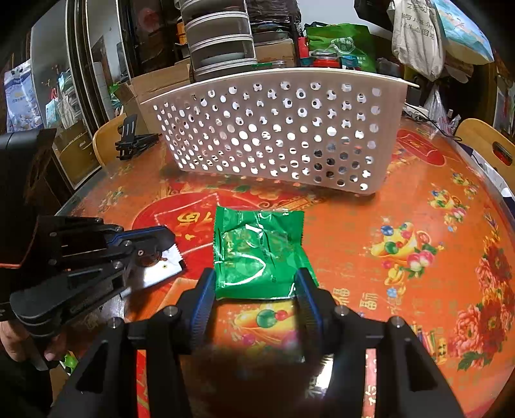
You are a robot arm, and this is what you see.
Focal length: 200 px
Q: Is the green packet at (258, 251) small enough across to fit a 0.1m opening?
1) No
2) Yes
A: 2)
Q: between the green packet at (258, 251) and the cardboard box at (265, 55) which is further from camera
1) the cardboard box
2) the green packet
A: 1)
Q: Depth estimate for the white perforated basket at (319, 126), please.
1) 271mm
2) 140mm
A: 2)
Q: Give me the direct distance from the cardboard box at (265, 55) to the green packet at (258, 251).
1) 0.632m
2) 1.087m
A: 2)
